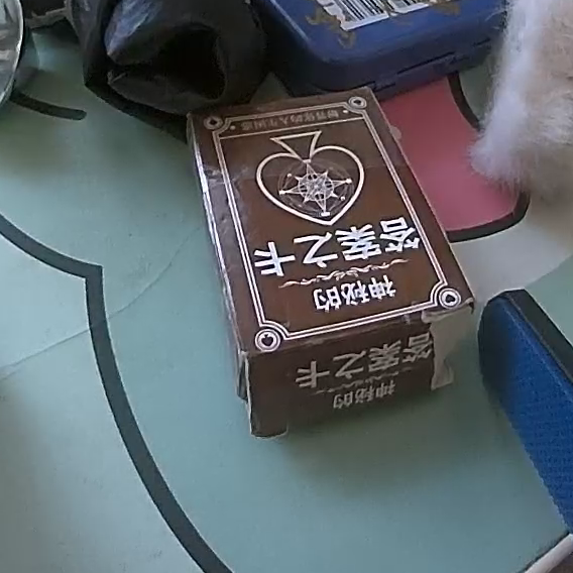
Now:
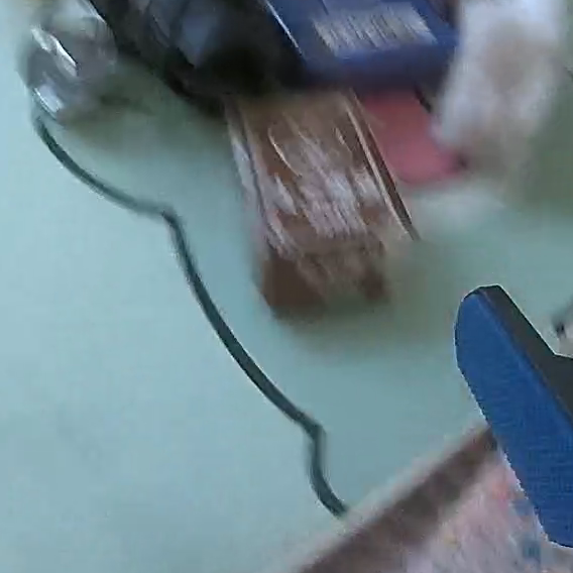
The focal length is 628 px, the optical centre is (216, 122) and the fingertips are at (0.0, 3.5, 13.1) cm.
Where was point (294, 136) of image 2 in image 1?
[287, 162]
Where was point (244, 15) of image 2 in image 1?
out of view
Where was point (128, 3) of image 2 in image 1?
out of view
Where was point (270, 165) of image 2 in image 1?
[251, 204]
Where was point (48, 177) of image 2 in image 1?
out of view
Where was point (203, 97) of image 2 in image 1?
[151, 107]
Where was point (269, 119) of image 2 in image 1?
[251, 138]
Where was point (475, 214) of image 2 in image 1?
[535, 274]
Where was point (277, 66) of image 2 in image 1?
[254, 59]
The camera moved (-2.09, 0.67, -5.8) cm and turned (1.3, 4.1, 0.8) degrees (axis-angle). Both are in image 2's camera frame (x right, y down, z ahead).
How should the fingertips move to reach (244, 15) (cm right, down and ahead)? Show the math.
Same point in image 1: out of view, so can't triangulate
Depth by eye: about 18.9 cm
Right of the camera = (x - centre x) * depth / focal length = (244 - 216) * 18.9 / 628 = 0.8 cm
Down from the camera = (y - centre y) * depth / focal length = (15 - 122) * 18.9 / 628 = -3.2 cm
Offset = (right, down, depth) - fingertips = (0.8, -3.2, 18.9) - (0.0, 3.5, 13.1) = (0.8, -6.7, 5.8) cm
Between the fingers? no
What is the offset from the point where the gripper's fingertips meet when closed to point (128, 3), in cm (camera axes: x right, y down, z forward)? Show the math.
Same point in image 1: out of view, so can't triangulate
Depth by eye: about 20.9 cm
Right of the camera = (x - centre x) * depth / focal length = (128 - 216) * 20.9 / 628 = -2.9 cm
Down from the camera = (y - centre y) * depth / focal length = (3 - 122) * 20.9 / 628 = -4.0 cm
Offset = (right, down, depth) - fingertips = (-2.9, -4.0, 20.9) - (0.0, 3.5, 13.1) = (-2.9, -7.5, 7.8) cm
Between the fingers? no
